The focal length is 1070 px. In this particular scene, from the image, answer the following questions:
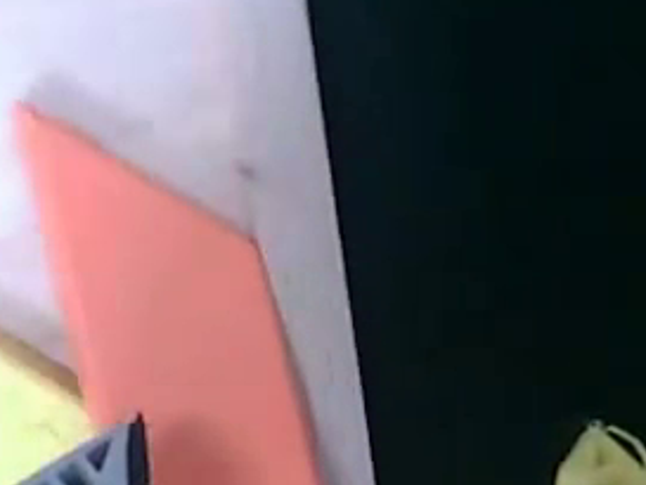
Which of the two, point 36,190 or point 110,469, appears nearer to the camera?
point 110,469

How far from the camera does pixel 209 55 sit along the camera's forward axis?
13.7 centimetres

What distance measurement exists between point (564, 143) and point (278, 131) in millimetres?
40

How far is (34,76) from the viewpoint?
133 millimetres

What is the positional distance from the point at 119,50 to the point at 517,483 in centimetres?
8.4

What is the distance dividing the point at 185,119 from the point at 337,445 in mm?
49

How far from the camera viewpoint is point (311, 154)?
0.140m

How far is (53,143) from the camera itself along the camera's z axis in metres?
0.133

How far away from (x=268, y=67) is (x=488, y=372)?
0.176 ft

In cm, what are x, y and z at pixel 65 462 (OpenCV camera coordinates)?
(-2.7, 2.3, 11.1)

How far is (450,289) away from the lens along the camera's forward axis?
15.1 centimetres

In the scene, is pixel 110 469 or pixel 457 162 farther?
pixel 457 162

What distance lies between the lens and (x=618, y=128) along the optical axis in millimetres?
152

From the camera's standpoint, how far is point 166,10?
134 mm

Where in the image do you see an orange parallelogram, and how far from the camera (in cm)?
[185,356], 14.1 cm

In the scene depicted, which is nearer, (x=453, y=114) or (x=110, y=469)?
(x=110, y=469)

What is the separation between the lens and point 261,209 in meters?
0.141

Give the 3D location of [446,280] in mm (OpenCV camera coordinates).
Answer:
(17, 5, 151)
